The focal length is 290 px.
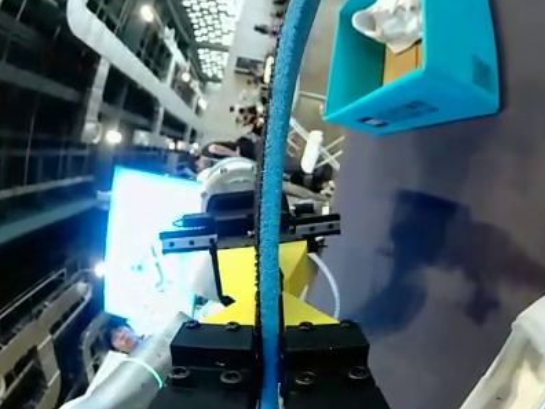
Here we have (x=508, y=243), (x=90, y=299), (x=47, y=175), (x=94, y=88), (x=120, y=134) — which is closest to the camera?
(x=508, y=243)

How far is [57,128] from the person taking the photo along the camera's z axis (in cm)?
433.0

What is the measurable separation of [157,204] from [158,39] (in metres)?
7.00

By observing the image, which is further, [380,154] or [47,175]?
[47,175]

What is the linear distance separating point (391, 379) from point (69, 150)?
6384 mm

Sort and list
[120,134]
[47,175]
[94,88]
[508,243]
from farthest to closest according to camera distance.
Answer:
[120,134] → [94,88] → [47,175] → [508,243]

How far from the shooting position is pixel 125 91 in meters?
6.07

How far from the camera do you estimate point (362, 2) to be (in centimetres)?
50.0

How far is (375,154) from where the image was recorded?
2.110 feet

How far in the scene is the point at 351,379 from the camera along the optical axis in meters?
0.07

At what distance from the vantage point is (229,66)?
680.7 centimetres

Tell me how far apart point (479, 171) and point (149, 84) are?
7758mm

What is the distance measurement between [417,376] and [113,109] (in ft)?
23.77

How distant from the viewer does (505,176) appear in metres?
0.27

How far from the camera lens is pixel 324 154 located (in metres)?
2.50

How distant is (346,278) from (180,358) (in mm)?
678

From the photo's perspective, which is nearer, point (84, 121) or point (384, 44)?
point (384, 44)

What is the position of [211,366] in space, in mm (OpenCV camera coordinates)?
(-18, 48, 74)

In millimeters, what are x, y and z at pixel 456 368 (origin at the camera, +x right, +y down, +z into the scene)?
(245, 225, 286)

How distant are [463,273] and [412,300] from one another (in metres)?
0.12

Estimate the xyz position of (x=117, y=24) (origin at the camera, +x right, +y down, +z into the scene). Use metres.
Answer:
(-3.477, -3.965, 4.858)

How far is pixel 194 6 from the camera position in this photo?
20.589 ft

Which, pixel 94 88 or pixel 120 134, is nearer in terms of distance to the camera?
pixel 94 88
